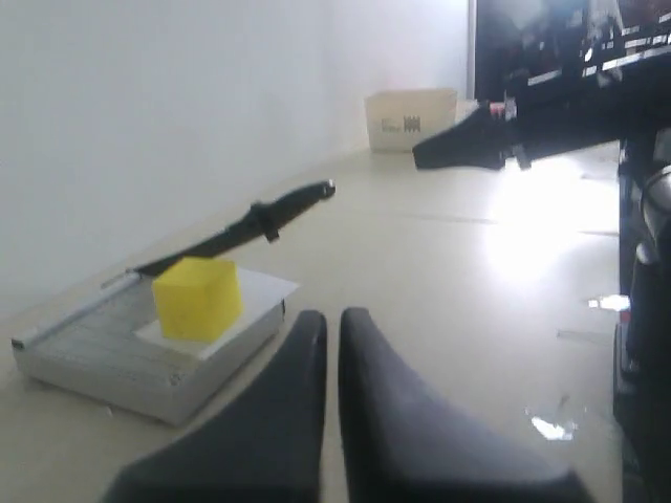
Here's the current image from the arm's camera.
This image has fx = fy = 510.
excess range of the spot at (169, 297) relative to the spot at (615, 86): 0.143 m.
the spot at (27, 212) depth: 0.700 m.
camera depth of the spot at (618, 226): 0.769 m.
